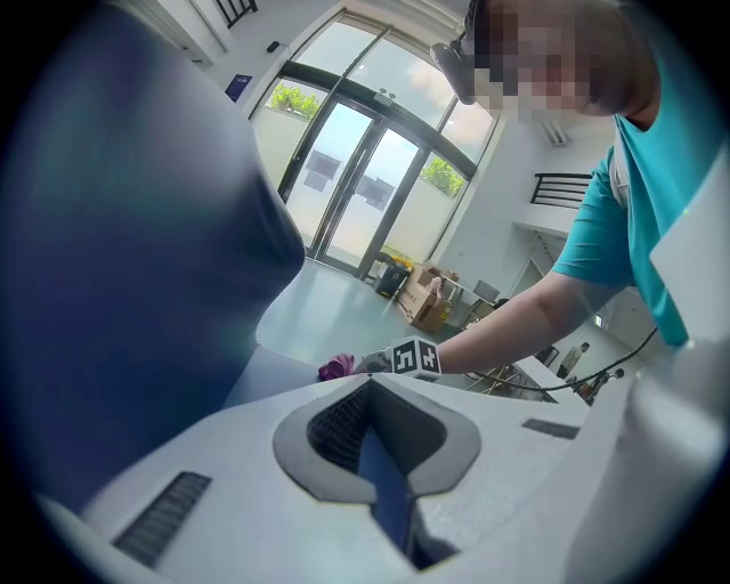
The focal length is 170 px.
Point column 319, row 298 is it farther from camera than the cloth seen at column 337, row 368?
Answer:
yes
